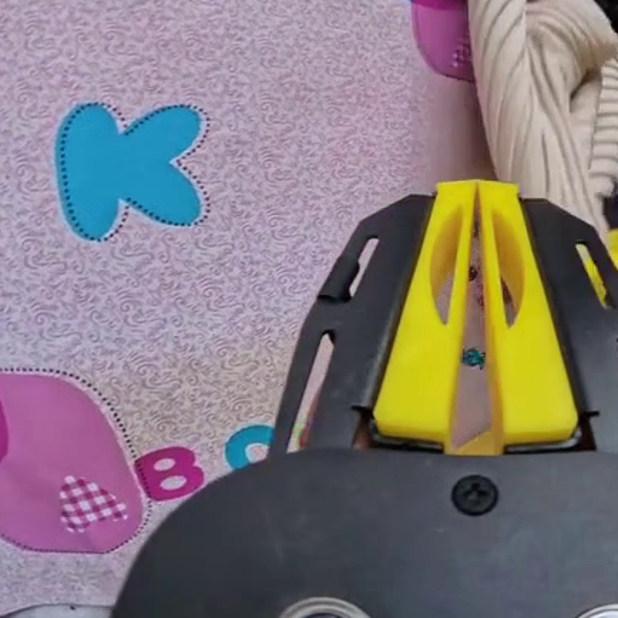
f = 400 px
Prompt: Does the camera see the spot at pixel (292, 301) from a shorter distance than the spot at pixel (222, 137)? Return JSON.
Response: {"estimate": false}

Prompt: Does the camera see the spot at pixel (544, 362) from a shorter distance than the spot at pixel (420, 155)? Return JSON.
Response: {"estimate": true}

Prompt: Does the camera see the spot at pixel (170, 49) from a shorter distance than the spot at pixel (363, 91)? Return JSON.
Response: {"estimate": true}

Prompt: Find the depth of the spot at pixel (453, 24). I need it in centimeters. Return JSON.
Response: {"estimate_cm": 35.4}

Prompt: Distance, the spot at pixel (222, 137) to the spot at pixel (544, 362) in centimeters? Return JSON.
Response: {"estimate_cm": 28.9}

